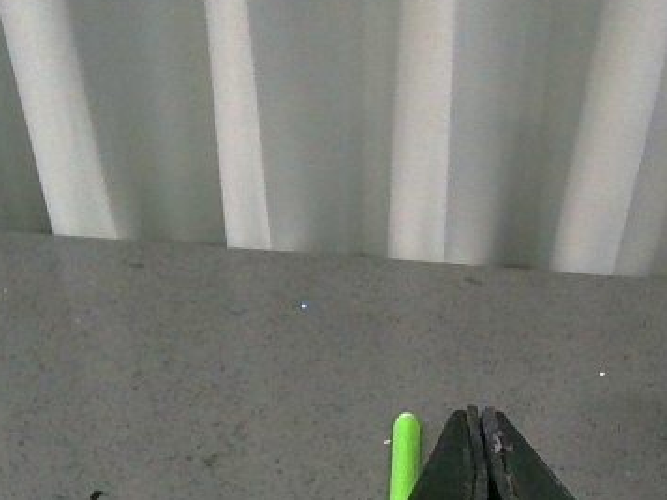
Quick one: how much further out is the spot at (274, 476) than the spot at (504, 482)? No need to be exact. 14 inches
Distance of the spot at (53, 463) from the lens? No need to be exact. 18 inches
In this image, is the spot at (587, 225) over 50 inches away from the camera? No
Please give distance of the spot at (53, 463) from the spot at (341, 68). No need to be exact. 14 inches
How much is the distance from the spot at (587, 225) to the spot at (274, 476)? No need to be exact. 14 inches
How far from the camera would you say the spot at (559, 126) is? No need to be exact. 24 inches
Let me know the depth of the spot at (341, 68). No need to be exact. 24 inches
